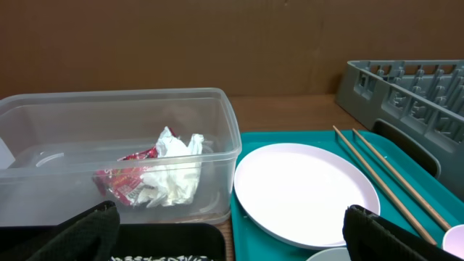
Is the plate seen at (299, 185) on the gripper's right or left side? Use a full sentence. In this image, the plate seen at (299, 185) sits on the gripper's right.
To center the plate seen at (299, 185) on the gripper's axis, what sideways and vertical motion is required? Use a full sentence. To line the gripper up with the plate seen at (299, 185) in its own frame, it should move 3.7 inches to the right and 5.6 inches down.
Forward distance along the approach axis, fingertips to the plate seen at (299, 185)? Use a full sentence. Depth-wise, along the approach, the plate seen at (299, 185) lies in front of the fingers by 7.7 inches.
